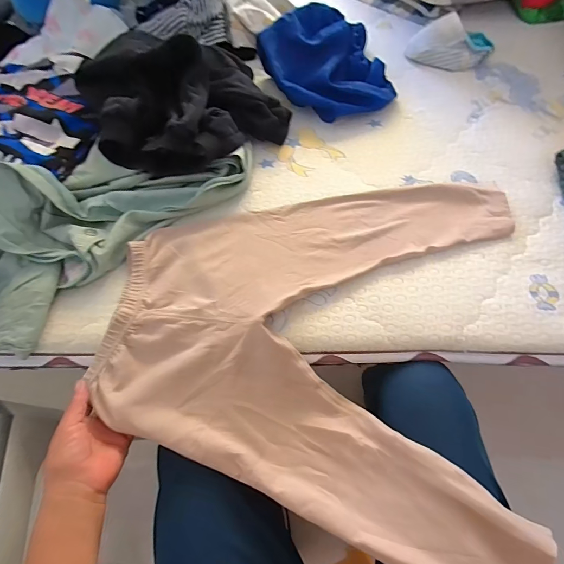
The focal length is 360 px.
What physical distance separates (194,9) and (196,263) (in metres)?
0.544

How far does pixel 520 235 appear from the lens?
499mm

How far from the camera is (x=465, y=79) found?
2.298 feet

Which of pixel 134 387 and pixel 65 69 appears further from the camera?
pixel 65 69

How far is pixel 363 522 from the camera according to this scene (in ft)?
1.218

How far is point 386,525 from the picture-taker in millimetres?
367

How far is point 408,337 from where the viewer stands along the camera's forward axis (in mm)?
441

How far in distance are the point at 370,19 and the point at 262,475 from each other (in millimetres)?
979

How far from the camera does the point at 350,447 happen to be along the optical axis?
1.357 ft

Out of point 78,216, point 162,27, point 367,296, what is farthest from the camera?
point 162,27

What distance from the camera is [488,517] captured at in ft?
1.084

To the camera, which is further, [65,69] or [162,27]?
[162,27]

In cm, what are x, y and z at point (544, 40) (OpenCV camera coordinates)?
(54.5, -50.2, 75.6)

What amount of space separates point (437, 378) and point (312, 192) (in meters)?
0.322

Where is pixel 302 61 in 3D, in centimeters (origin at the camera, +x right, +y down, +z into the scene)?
(3.6, -38.6, 63.6)

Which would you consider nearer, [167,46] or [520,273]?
[520,273]

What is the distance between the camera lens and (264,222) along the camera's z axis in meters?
0.544

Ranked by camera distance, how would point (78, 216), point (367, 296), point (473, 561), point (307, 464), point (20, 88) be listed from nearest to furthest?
point (473, 561) < point (307, 464) < point (367, 296) < point (78, 216) < point (20, 88)

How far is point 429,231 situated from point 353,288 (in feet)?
0.458

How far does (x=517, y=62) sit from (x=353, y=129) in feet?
1.319

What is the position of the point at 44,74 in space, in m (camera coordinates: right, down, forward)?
(-0.409, -0.359, 0.627)

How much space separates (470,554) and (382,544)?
7.8cm

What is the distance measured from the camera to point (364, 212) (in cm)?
53.5
